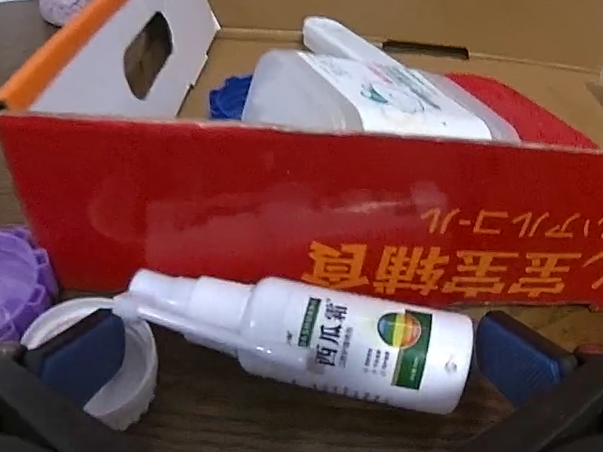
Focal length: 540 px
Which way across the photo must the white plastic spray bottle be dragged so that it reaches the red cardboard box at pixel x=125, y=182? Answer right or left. left
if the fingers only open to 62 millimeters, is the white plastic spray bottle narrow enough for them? yes
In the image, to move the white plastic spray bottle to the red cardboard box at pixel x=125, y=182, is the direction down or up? up
